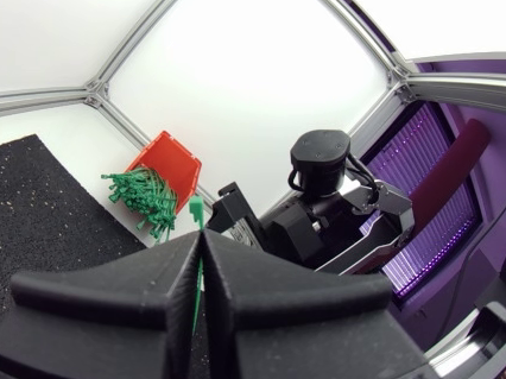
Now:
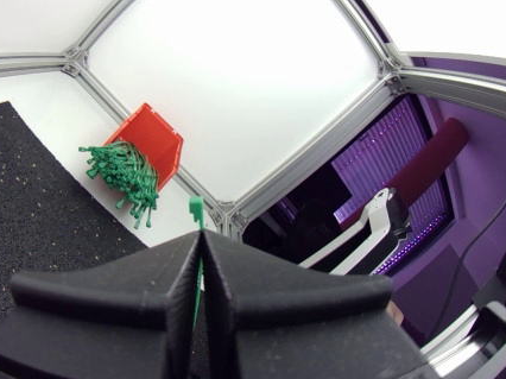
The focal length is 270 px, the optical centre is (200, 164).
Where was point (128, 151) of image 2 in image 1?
[148, 177]
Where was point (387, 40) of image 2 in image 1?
[393, 49]
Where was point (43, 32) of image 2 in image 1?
[64, 69]
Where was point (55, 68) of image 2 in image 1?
[78, 101]
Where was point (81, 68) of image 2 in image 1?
[102, 99]
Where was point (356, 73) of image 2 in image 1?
[366, 85]
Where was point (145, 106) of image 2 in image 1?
[164, 134]
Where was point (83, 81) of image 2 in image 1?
[105, 111]
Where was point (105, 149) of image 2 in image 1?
[125, 175]
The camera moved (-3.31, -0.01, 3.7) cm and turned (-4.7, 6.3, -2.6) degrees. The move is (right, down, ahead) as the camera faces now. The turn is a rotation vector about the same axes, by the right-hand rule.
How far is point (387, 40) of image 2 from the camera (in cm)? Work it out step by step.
Same point in image 1: (393, 49)
Lens distortion: too large to triangulate
Estimated depth ≈ 64.0 cm
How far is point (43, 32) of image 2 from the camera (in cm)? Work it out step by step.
Same point in image 1: (64, 69)
Lens distortion: too large to triangulate
Estimated depth ≈ 51.4 cm
